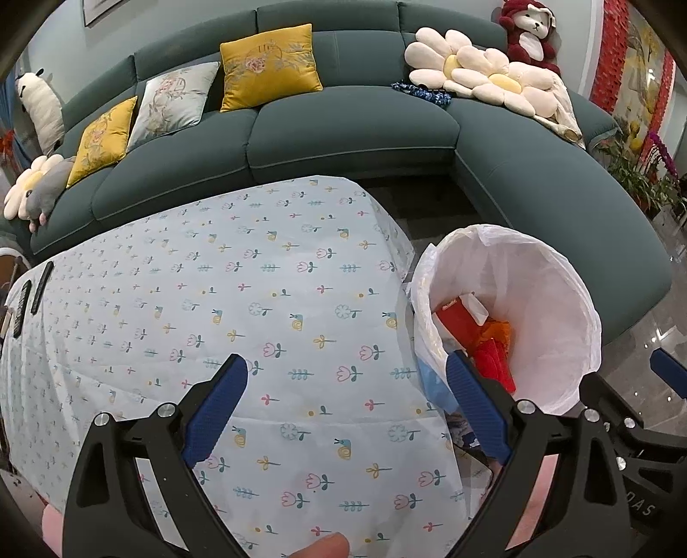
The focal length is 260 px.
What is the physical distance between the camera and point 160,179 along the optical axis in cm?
66.6

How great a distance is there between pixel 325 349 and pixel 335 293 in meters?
0.065

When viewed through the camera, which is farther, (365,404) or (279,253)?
(279,253)

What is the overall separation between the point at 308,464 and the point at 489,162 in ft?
2.554

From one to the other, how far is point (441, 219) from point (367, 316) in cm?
85.3

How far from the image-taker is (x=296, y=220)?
0.362 meters

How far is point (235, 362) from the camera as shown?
9.3 centimetres

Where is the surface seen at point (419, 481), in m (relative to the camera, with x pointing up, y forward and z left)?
(-0.174, 0.171, -0.064)

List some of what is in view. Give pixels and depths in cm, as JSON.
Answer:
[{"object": "teal corner sofa", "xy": [352, 128], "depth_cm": 70.2}, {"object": "flowered tablecloth", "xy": [257, 300], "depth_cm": 28.8}]

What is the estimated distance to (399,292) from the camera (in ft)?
0.932

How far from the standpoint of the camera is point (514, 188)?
0.529 metres

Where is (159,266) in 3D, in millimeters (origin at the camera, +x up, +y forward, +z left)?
(18, 328, 279)

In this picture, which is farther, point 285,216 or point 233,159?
point 233,159

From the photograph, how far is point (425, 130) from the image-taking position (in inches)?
28.35

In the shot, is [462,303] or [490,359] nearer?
[490,359]

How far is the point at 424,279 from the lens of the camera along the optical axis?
254 mm

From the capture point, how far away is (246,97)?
2.719ft

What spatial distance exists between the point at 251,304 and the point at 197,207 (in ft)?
0.814
